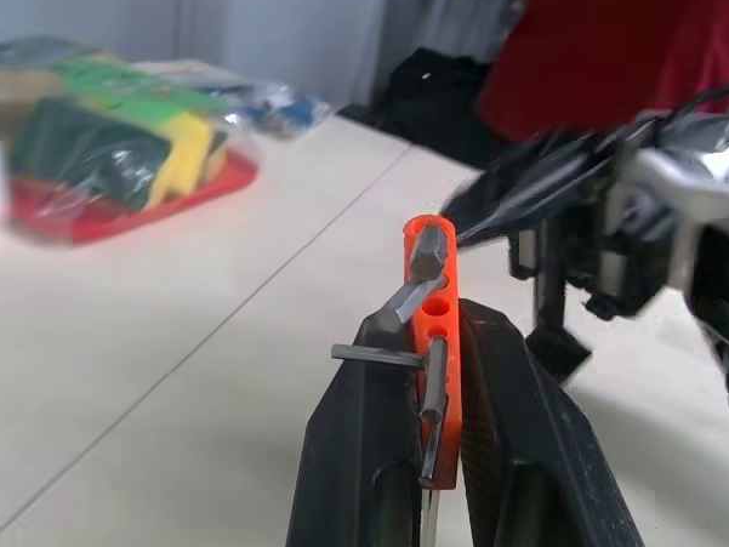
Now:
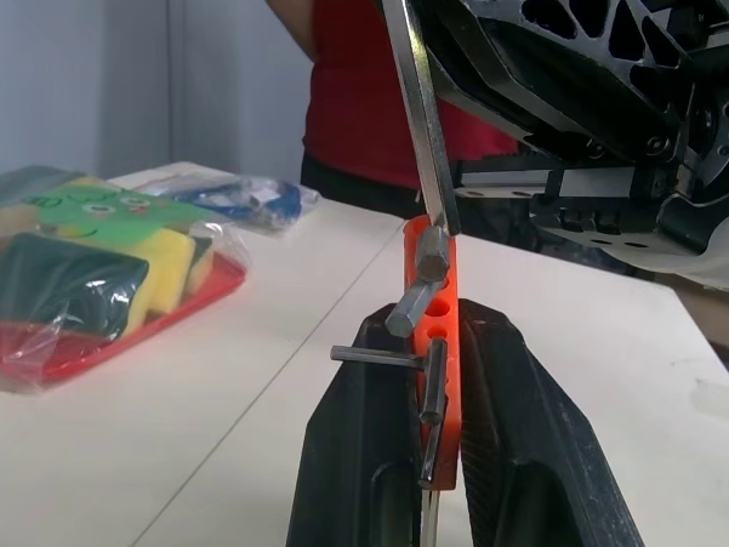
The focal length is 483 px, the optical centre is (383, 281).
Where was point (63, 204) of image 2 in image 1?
[86, 76]
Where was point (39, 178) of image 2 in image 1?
[57, 48]
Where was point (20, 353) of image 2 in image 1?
[48, 211]
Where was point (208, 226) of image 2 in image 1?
[225, 118]
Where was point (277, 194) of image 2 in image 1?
[290, 101]
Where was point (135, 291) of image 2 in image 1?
[157, 168]
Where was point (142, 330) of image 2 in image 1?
[162, 208]
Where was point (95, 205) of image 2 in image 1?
[117, 81]
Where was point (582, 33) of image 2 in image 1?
moved
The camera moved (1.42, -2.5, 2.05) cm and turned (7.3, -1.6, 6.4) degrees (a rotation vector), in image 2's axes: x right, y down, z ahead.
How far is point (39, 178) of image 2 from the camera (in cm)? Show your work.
Same point in image 1: (57, 48)
Lens distortion: small
Corrected for the turn = (57, 48) rotated by (-7.3, 1.6, -6.4) degrees = (72, 157)
Parallax in x = 72 - 39 = 33 px
Pixels from centre = 72 - 383 = -311 px
Depth = (focal length * move right - pixels from centre * move ahead) / parallax = (483 * 1.42 - (-311) * 2.05) / 33 = (685.86 - (-637.55)) / 33 = 1323.41 / 33 = 40.1 cm
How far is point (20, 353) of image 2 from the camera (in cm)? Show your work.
Same point in image 1: (48, 211)
Lens distortion: small
Corrected for the turn = (48, 211) rotated by (-7.3, 1.6, -6.4) degrees = (67, 310)
Parallax in x = 67 - 20 = 47 px
Pixels from centre = 67 - 383 = -316 px
Depth = (focal length * move right - pixels from centre * move ahead) / parallax = (483 * 1.42 - (-316) * 2.05) / 47 = (685.86 - (-647.8)) / 47 = 1333.66 / 47 = 28.4 cm
